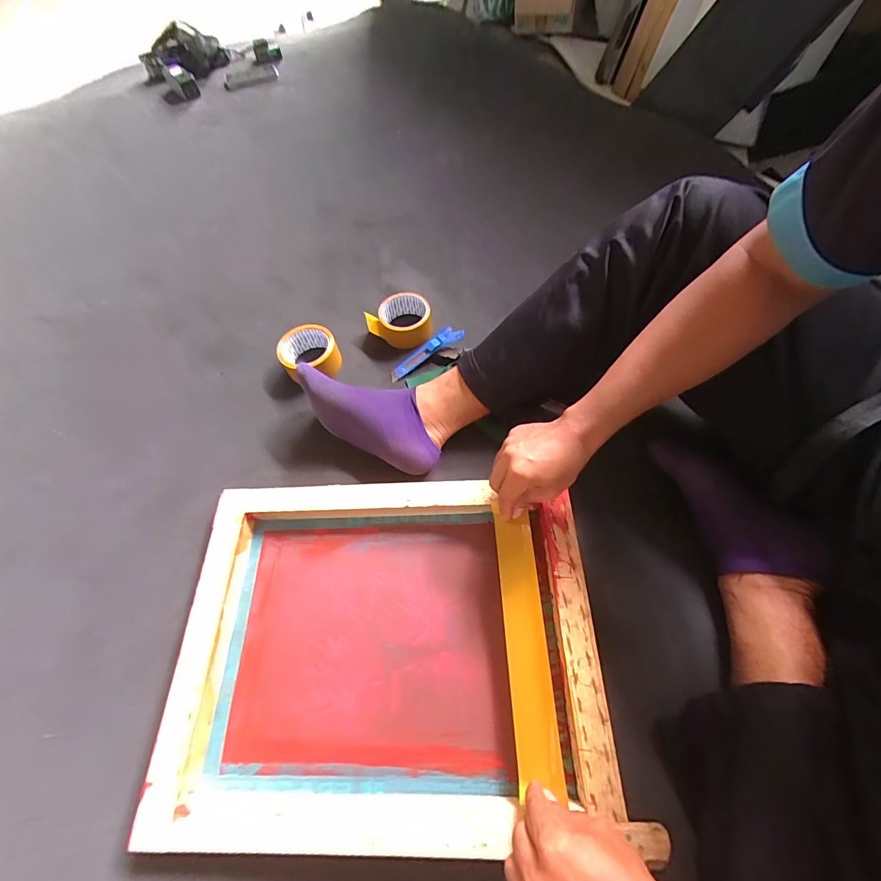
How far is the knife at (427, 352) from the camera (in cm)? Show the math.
Edge pixels: (391, 377), (462, 329)
Physical size across the line of sight ≈ 14.1 cm
Apparent size = √((462 − 391)² + (377 − 329)²) = 86 px
Focal length ≈ 390 px
Depth = focal length × physical size ÷ apparent size = 390 × 14.1 ÷ 86 = 63.9 cm
